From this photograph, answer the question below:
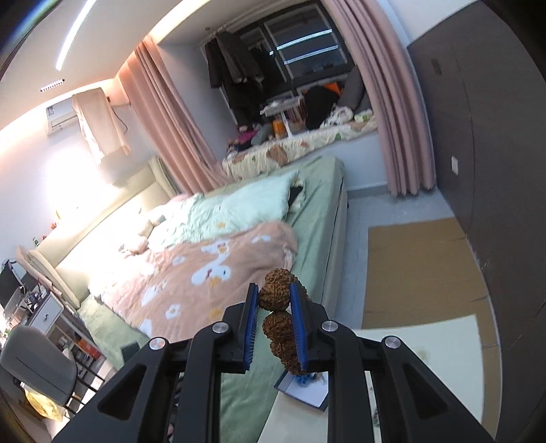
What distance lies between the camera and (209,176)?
6.663 ft

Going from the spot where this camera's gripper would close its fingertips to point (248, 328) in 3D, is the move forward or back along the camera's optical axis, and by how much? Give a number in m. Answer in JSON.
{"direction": "back", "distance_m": 0.044}

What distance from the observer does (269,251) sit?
72.2 centimetres

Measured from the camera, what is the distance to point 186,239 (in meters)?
1.174

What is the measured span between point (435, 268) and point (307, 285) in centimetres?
80.6

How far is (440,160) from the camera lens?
3.683 ft

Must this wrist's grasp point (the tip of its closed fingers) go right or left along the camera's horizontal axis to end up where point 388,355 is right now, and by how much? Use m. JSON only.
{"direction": "right", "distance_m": 0.042}

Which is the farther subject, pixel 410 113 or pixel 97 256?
pixel 97 256

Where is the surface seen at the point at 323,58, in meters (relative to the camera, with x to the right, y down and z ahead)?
(0.604, -2.088, 1.790)

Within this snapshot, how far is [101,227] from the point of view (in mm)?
1566

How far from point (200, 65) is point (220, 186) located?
5.706 feet

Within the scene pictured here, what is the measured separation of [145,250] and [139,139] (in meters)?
1.658

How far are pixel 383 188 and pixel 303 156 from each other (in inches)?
29.62

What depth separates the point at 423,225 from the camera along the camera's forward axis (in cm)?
114.2

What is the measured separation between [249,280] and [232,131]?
7.696 feet

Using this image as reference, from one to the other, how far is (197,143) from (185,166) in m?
0.339

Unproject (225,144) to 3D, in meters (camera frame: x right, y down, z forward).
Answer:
(-0.557, -1.042, 2.268)

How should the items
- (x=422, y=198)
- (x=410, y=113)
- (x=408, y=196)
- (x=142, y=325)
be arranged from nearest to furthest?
1. (x=142, y=325)
2. (x=410, y=113)
3. (x=422, y=198)
4. (x=408, y=196)

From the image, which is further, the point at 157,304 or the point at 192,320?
the point at 157,304

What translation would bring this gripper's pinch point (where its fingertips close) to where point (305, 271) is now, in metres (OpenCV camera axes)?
(0.105, 0.088, 0.547)

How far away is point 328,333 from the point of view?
7.5 centimetres

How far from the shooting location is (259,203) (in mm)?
1004

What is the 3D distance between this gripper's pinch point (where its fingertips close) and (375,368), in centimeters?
7.8

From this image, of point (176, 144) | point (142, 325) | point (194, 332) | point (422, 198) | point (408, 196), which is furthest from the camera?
point (176, 144)

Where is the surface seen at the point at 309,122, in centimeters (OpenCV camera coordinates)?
(33.3, -100.6, 169.0)

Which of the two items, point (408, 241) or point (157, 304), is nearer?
point (157, 304)

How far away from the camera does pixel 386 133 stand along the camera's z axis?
120.1 centimetres
